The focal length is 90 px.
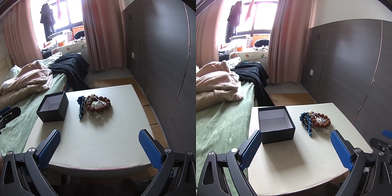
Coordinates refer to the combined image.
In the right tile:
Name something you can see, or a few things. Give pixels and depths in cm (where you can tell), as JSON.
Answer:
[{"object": "black open box", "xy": [277, 125], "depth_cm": 32.3}, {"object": "cream table", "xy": [295, 158], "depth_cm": 22.1}, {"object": "bed", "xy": [212, 120]}]

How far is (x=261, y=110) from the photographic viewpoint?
0.314 meters

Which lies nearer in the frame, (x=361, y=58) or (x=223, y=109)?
(x=223, y=109)

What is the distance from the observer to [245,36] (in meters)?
1.274

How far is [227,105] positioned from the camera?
14.79 inches

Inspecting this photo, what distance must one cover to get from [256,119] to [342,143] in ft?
1.070

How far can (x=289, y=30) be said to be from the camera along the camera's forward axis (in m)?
1.266

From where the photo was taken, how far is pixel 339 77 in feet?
2.850

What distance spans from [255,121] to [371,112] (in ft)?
2.483

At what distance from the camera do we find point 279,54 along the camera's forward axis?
1.444 m

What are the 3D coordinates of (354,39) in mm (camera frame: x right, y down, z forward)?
(548, -560, 596)

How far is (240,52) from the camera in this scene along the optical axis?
4.373ft

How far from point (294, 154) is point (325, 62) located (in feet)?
3.631

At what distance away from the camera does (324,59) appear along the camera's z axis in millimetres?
1089

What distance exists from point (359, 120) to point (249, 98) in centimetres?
83.5

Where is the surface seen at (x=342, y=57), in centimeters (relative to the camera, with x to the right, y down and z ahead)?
(48.8, -42.4, 79.0)

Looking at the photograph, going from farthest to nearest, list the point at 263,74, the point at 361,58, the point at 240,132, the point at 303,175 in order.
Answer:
the point at 263,74, the point at 361,58, the point at 240,132, the point at 303,175

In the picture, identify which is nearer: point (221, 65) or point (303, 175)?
point (303, 175)
